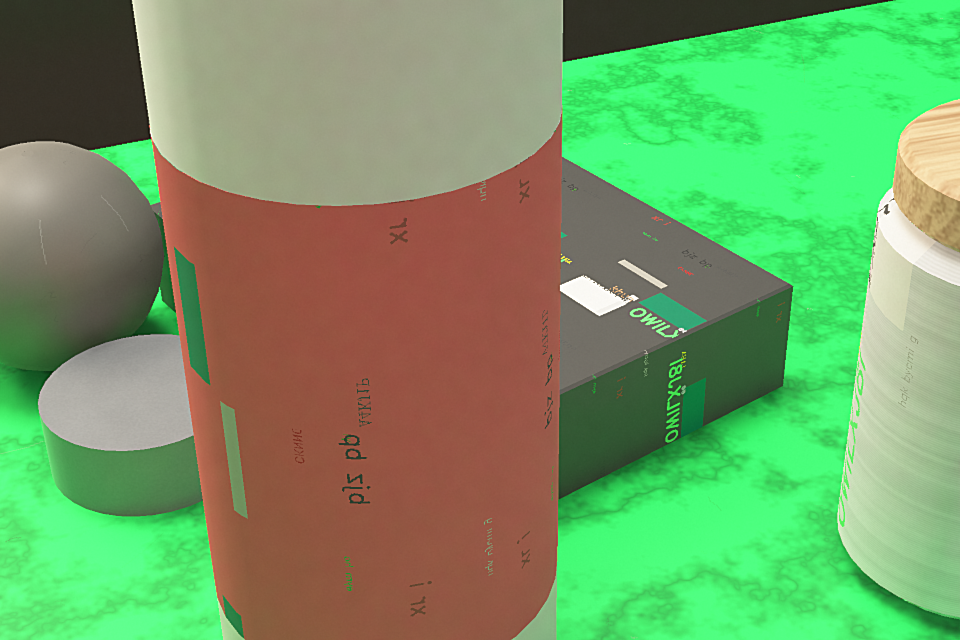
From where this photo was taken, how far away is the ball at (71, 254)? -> 0.453 m
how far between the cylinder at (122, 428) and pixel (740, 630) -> 0.170 m
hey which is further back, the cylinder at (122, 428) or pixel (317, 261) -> the cylinder at (122, 428)
